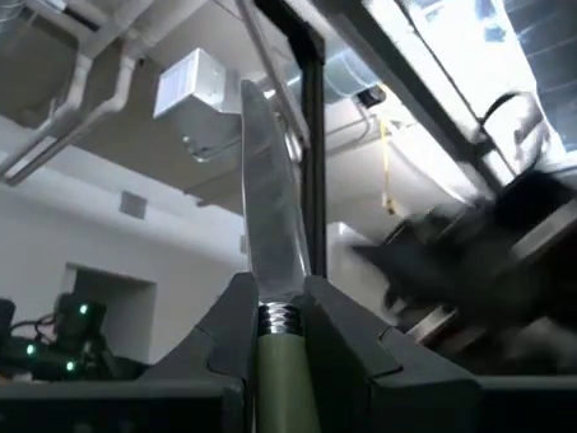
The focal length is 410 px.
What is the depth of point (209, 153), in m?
2.906
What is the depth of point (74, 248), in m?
3.586
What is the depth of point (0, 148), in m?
3.372
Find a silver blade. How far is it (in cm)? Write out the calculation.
Location: (274, 228)
Opposite edges: (243, 193), (295, 187)
Span in pixels = √((295 - 243)² + (193 - 187)²) = 52 px
Actual span ≈ 1.6 cm
Depth = focal length · actual span / span in pixels = 410 · 1.6 / 52 = 12.6 cm
